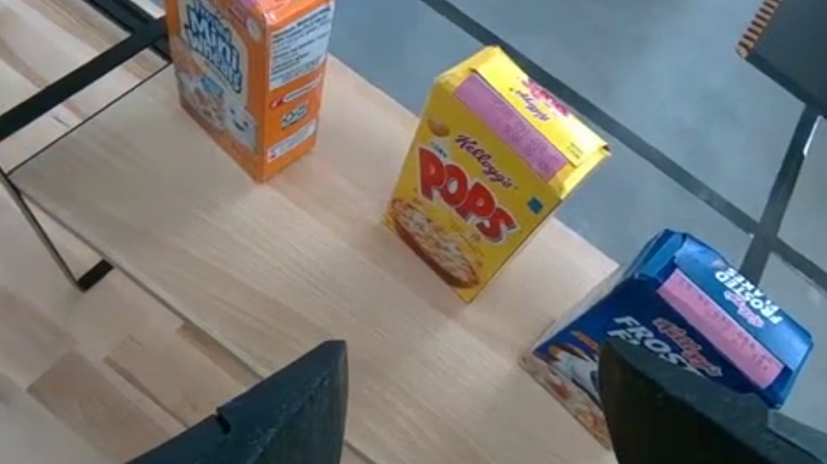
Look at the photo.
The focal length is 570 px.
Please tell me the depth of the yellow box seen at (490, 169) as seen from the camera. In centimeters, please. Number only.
25.1

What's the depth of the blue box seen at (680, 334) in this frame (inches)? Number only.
8.9

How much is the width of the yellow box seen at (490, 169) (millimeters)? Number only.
72

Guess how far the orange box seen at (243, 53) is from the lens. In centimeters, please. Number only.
25.4

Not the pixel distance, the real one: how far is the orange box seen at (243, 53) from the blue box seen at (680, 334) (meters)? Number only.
0.221

